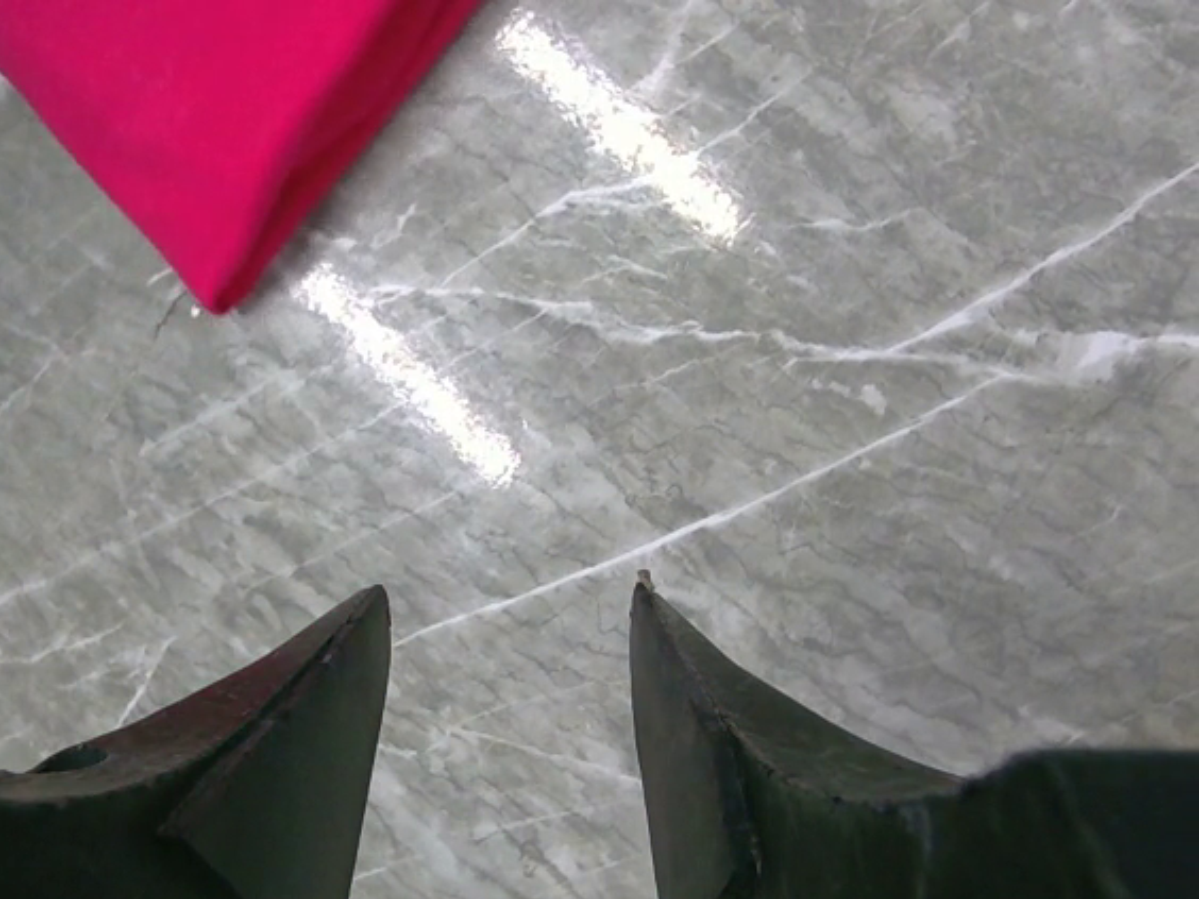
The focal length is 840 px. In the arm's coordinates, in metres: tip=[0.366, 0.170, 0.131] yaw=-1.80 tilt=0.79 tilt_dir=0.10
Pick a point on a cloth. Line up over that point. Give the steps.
Cloth: at (213, 115)
Where the gripper would land: (641, 513)
Offset right in the picture ≈ -0.133 m
Offset up in the picture ≈ 0.125 m
Picture right, in the arm's axes = (cos(yaw), sin(yaw)) = (cos(-1.80), sin(-1.80)) = (-0.227, -0.974)
Picture up, in the arm's axes = (-sin(yaw), cos(yaw)) = (0.974, -0.227)
Move = offset right × picture right + offset up × picture up = -0.133 × (-0.227, -0.974) + 0.125 × (0.974, -0.227) = (0.152, 0.101) m
Goal = tip + move = (0.366, 0.170) + (0.152, 0.101) = (0.518, 0.271) m
Distance to move = √(0.152² + 0.101²) = 0.182 m
Already lined up (within 0.02 m)? 0.182 ≥ 0.02, so no
